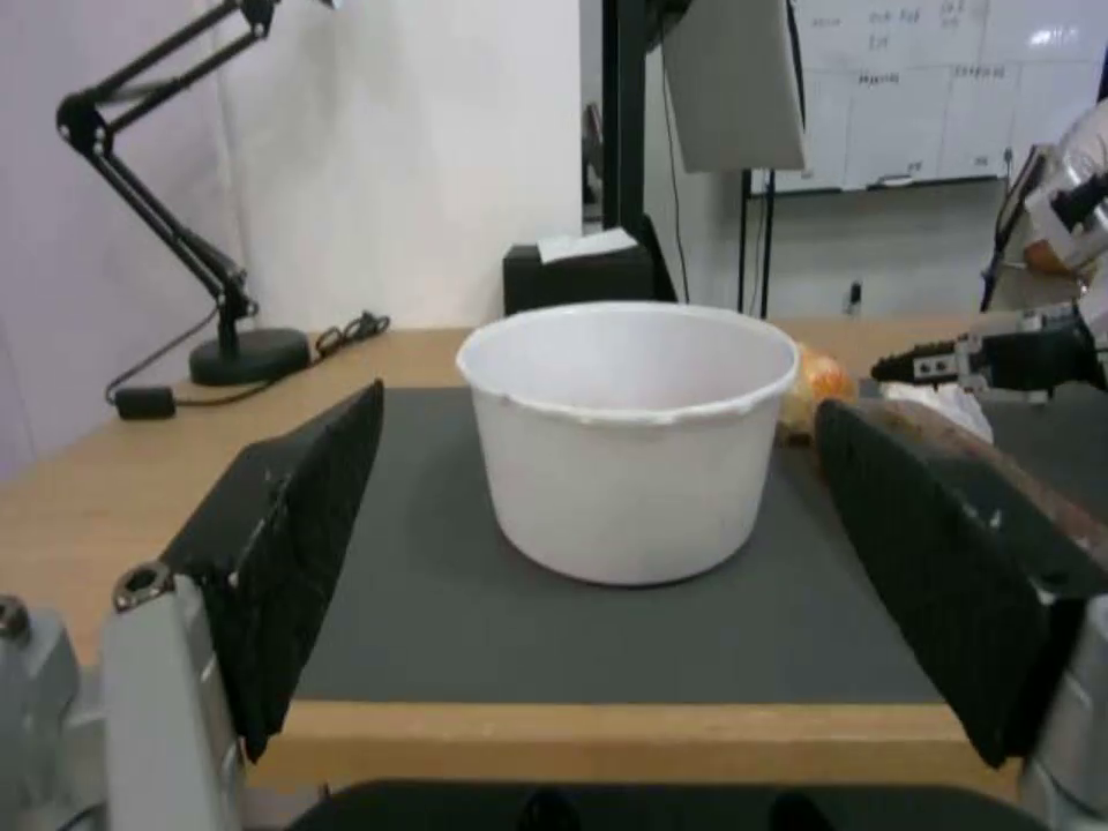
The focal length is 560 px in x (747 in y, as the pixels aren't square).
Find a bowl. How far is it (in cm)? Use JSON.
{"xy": [629, 439], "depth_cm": 28.9}
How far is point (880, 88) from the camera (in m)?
2.64
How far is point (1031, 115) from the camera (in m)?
2.68
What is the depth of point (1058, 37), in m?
2.58
